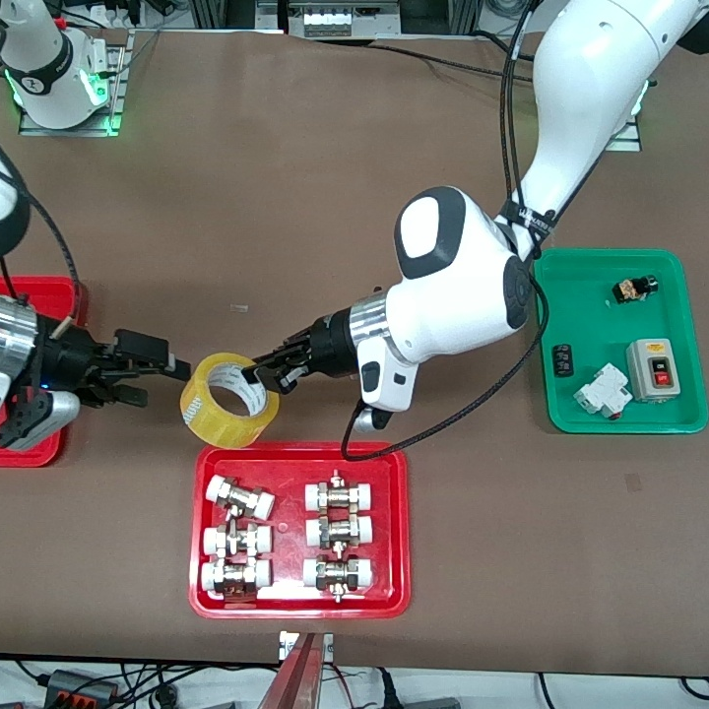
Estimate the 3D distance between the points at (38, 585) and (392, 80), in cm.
112.0
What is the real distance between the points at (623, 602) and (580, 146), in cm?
70.5
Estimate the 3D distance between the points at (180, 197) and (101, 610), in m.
0.734
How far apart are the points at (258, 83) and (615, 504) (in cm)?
102.5
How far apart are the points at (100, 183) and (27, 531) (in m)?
0.646
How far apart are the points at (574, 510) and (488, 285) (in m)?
0.593
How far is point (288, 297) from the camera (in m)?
1.153
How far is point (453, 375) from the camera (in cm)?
110.7
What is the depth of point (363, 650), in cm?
96.1
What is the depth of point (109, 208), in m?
1.217
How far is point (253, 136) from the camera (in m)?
1.260
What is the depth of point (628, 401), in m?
1.065
